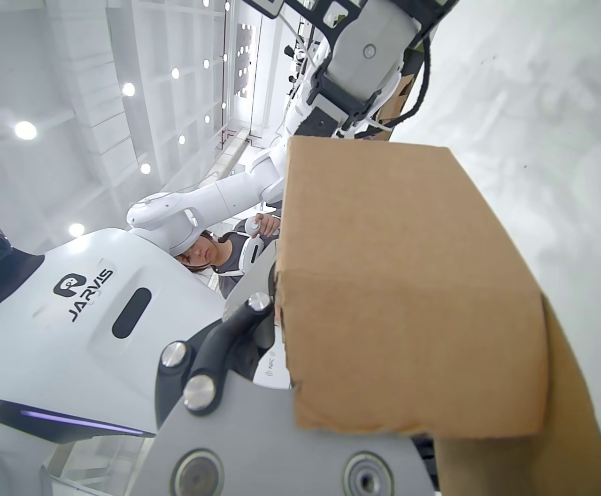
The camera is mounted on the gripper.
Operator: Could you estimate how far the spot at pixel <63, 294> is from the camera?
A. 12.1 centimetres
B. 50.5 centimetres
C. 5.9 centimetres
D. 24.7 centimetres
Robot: D. 24.7 centimetres
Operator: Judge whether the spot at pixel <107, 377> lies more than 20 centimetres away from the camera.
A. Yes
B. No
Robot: A. Yes
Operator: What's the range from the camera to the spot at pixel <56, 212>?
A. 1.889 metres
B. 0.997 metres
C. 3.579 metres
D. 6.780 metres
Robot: C. 3.579 metres
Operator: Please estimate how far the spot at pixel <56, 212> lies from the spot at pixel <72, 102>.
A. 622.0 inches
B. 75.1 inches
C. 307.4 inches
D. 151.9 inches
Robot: B. 75.1 inches
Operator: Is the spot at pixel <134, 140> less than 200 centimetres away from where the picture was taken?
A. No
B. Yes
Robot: A. No
